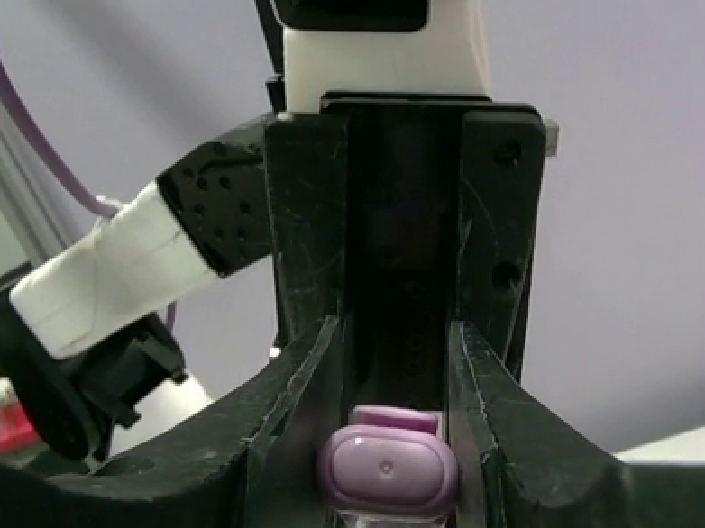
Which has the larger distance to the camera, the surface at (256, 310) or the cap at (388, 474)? The surface at (256, 310) is further.
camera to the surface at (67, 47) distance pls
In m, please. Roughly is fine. I'd say 0.64m.
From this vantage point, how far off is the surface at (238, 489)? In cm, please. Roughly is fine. It's 7cm away.
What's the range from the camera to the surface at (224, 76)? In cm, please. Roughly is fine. The depth is 63cm.
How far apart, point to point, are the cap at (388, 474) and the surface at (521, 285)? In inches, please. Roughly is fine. I'd say 4in.
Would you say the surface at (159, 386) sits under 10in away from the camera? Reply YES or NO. NO
